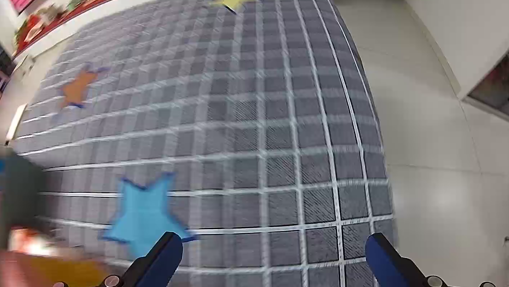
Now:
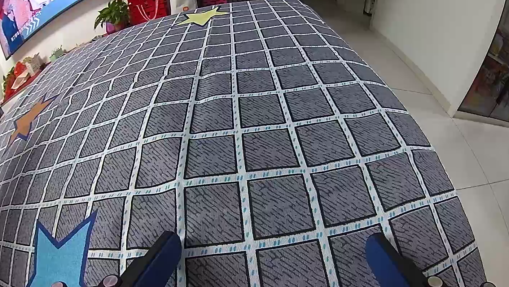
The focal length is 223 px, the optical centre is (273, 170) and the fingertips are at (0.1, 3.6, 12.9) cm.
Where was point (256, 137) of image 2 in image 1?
[271, 126]
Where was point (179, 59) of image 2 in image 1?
[215, 50]
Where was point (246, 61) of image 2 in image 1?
[267, 60]
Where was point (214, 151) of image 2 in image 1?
[244, 135]
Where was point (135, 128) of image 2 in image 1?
[190, 113]
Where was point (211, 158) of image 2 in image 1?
[243, 139]
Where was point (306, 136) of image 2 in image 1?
[301, 128]
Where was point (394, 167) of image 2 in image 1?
[349, 157]
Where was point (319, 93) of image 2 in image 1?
[314, 96]
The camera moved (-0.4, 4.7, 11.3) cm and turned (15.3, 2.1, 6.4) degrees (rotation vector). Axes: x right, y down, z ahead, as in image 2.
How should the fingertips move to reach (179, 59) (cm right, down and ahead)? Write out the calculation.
Same point in image 1: (215, 50)
Lens distortion: noticeable, but triangulation still works here
With the camera's turn undone = (215, 50) rotated by (-15.3, -2.1, -6.4) degrees = (203, 124)
Shift in y = 124 − 59 = 65 px
Pixels from centre = 124 − 170 = -46 px
Depth = (focal length × move down − pixels from centre × move ahead) ÷ shift = (223 × 4.7 − (-46) × 11.3) ÷ 65 = (1048.1 − (-519.8)) ÷ 65 = 1567.9 ÷ 65 = 24.1 cm
Right of the camera ≈ -12.1 cm
Down from the camera ≈ -14.1 cm
Offset = (right, down, depth) − fingertips = (-12.1, -14.1, 24.1) − (0.1, 3.6, 12.9) = (-12.2, -17.7, 11.2) cm
Between the fingers? no
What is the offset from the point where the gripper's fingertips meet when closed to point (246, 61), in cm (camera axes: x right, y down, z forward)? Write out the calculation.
Same point in image 1: (267, 60)
Lens distortion: noticeable, but triangulation still works here
With the camera's turn undone = (267, 60) rotated by (-15.3, -2.1, -6.4) degrees = (252, 128)
Shift in y = 128 − 61 = 67 px
Pixels from centre = 128 − 170 = -42 px
Depth = (focal length × move down − pixels from centre × move ahead) ÷ shift = (223 × 4.7 − (-42) × 11.3) ÷ 67 = (1048.1 − (-474.6)) ÷ 67 = 1522.7 ÷ 67 = 22.7 cm
Right of the camera ≈ -3.0 cm
Down from the camera ≈ -12.1 cm
Offset = (right, down, depth) − fingertips = (-3.0, -12.1, 22.7) − (0.1, 3.6, 12.9) = (-3.1, -15.7, 9.8) cm
Between the fingers? no
